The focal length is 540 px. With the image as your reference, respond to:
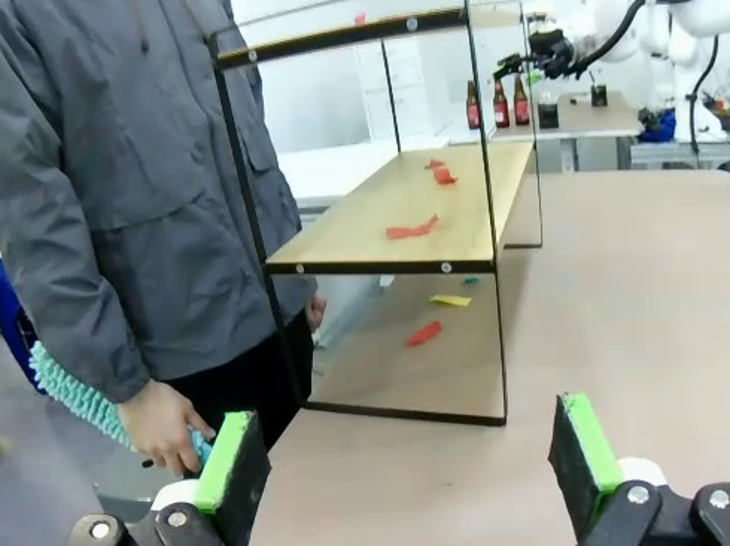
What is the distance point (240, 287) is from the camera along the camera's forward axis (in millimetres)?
689

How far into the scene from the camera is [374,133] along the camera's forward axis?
2.63 meters

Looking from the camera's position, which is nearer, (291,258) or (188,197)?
(291,258)

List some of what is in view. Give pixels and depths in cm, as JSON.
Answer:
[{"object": "shelf", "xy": [395, 203], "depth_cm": 55.6}, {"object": "teal fluffy duster", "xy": [75, 393], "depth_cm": 65.3}]

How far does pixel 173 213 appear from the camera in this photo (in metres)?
0.61

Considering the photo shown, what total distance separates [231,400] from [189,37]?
1.667ft

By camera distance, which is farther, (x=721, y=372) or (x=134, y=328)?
(x=134, y=328)

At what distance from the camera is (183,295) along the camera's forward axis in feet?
2.11

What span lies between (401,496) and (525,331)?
0.26 meters

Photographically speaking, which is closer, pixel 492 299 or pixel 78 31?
pixel 78 31

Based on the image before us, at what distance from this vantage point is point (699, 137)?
5.939ft

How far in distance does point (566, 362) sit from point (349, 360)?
0.24 meters

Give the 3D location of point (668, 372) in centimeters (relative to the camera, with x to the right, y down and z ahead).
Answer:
(29.5, 9.9, 46.5)

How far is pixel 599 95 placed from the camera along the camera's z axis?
7.560ft

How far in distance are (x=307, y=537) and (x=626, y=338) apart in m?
0.38

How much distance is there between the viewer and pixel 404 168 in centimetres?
68.5

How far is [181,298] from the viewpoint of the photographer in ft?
2.11

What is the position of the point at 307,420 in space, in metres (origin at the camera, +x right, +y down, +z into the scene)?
(-0.056, 0.144, 0.514)
